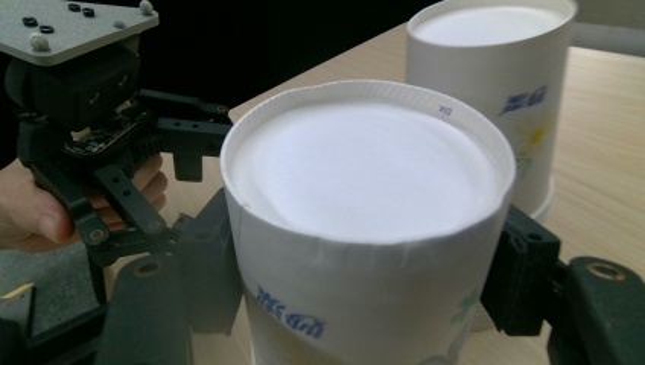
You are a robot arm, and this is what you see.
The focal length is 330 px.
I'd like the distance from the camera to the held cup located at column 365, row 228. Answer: 2.4 inches
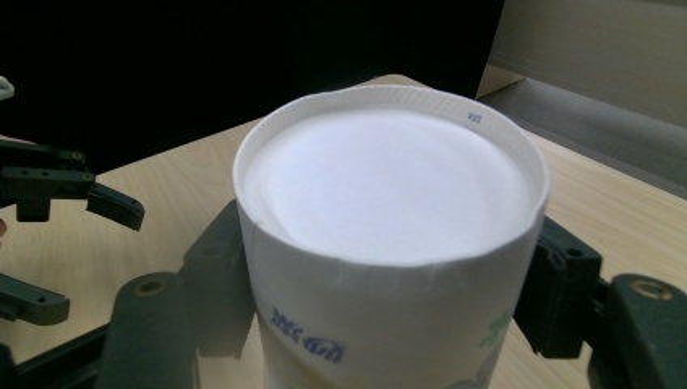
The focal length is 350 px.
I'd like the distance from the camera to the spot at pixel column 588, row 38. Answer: 50.9 inches
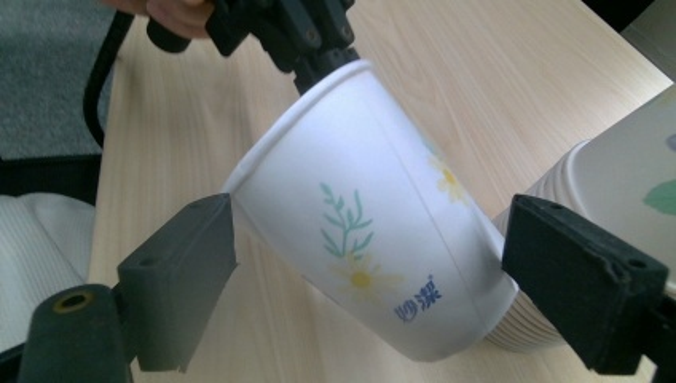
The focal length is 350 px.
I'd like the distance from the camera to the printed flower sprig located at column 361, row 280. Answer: 3.7 inches
